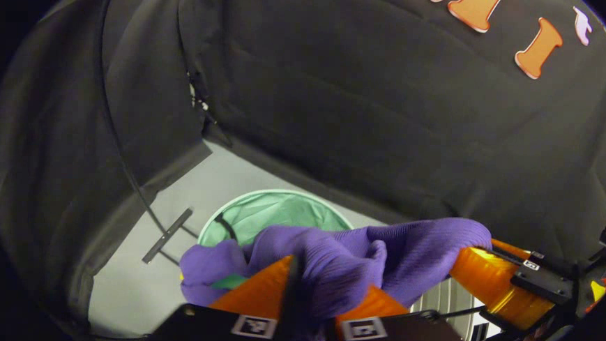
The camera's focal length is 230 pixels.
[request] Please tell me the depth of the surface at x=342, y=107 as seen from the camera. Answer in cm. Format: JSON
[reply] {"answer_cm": 64.1}
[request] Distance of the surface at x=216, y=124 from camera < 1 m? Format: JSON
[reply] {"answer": true}
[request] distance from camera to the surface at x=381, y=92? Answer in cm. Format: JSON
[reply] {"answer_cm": 57.3}
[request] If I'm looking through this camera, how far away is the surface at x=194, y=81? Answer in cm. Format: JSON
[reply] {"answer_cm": 73.7}
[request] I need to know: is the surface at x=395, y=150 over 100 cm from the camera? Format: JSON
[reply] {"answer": false}
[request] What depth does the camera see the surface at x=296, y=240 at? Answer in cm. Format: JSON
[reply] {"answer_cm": 14.9}
